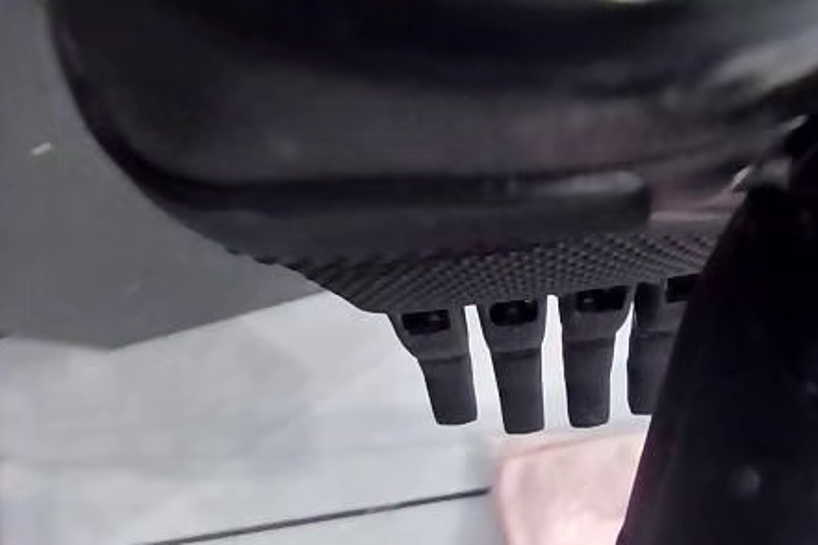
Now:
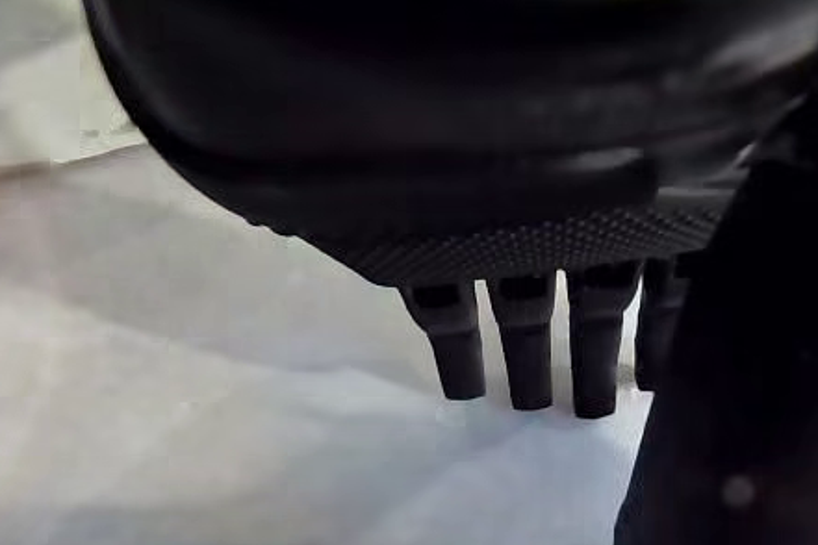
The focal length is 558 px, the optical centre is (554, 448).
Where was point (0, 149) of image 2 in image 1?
hidden
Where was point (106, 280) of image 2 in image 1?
hidden
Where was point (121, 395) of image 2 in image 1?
hidden
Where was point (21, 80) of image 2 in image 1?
hidden
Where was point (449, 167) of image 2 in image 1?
on the gripper
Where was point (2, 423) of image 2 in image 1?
hidden
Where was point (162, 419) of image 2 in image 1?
hidden
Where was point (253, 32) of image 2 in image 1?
on the gripper
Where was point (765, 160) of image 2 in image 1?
on the gripper
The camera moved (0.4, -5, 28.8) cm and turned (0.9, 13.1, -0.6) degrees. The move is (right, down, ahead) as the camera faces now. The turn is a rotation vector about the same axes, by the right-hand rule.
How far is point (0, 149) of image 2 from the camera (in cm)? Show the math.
Same point in image 1: hidden, so can't triangulate
Estimated depth ≈ 20.9 cm
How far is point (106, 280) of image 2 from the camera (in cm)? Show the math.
Same point in image 1: hidden, so can't triangulate
Estimated depth ≈ 22.5 cm
